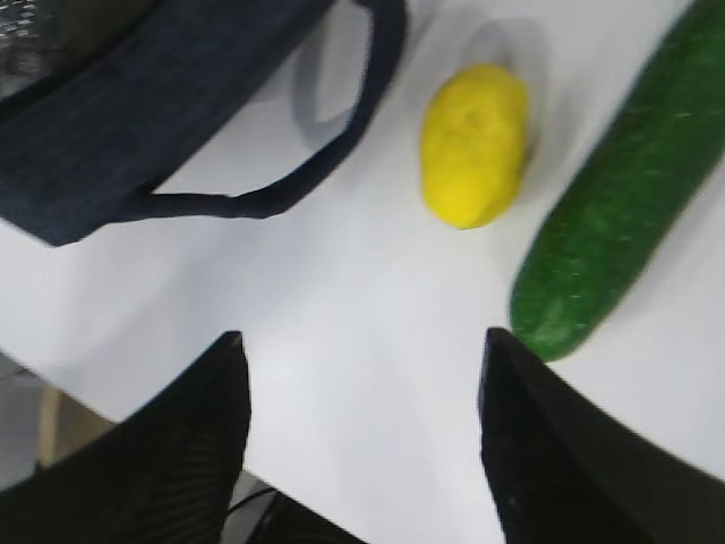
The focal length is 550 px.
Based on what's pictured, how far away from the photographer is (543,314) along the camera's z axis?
0.22m

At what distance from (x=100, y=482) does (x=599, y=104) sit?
0.812ft

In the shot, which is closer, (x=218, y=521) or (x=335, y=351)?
(x=218, y=521)

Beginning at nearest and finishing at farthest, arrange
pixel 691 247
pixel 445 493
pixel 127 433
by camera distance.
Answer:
pixel 127 433 < pixel 691 247 < pixel 445 493

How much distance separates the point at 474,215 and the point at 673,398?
0.380ft

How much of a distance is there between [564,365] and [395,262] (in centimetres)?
11.6

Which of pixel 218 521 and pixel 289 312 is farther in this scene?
pixel 289 312

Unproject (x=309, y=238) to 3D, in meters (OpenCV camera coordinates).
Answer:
(-0.039, -0.009, 0.399)

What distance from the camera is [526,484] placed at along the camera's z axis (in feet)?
0.29

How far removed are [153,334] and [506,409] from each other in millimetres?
549

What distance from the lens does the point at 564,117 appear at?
10.32 inches

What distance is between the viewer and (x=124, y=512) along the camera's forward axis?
61 millimetres

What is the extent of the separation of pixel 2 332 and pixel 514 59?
2.385ft

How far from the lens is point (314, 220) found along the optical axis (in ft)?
1.29

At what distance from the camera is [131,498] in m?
0.06

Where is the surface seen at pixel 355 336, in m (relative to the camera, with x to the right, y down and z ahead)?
(-0.006, 0.057, 0.375)

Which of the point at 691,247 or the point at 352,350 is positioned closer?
the point at 691,247

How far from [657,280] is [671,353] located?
32 mm

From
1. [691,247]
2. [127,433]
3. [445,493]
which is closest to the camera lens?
[127,433]

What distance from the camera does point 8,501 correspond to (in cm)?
6.3

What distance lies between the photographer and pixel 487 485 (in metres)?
0.31

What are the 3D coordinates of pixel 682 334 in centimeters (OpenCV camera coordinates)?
(13.4, 3.5, 23.7)

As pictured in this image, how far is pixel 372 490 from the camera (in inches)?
14.87
